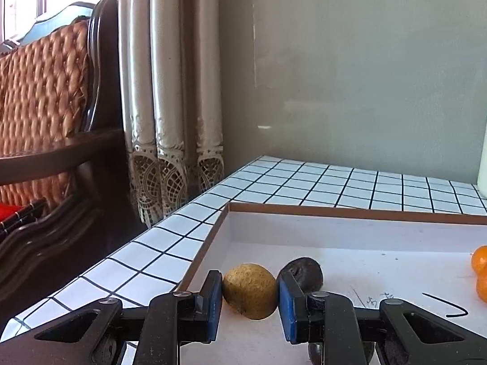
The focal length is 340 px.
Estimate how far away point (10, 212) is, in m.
0.677
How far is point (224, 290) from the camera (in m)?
0.140
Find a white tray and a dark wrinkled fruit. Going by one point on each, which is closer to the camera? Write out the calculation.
White tray: pixel (371, 256), depth ≈ 32.5 cm
Dark wrinkled fruit: pixel (307, 270), depth ≈ 26.3 cm
Compare the depths: 26.3 < 32.5
Closer: dark wrinkled fruit
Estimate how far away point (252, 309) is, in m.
0.134
